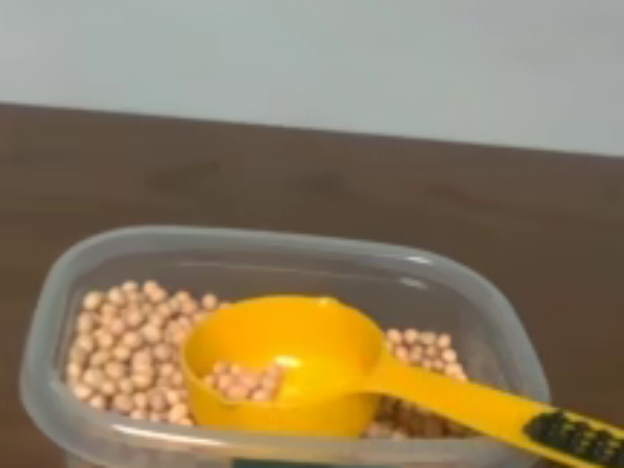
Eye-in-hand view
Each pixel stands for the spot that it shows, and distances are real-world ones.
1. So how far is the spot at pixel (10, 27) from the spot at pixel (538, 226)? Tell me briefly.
0.348 meters
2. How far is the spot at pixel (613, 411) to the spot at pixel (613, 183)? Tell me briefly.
Straight line: 0.258 meters.
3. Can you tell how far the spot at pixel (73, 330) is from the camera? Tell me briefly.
About 0.304 meters.
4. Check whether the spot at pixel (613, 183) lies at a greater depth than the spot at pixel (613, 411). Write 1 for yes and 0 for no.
1
